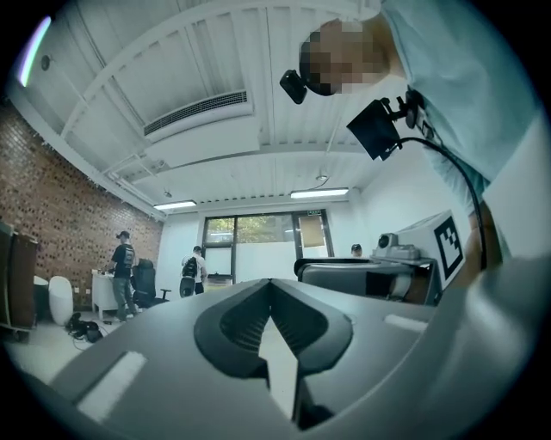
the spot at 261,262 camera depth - 3.3 m
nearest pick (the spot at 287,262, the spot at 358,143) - the spot at 358,143
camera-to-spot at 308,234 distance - 3.5 m
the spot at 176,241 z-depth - 3.3 m
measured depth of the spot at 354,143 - 1.9 m
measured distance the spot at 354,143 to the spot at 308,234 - 2.4 m
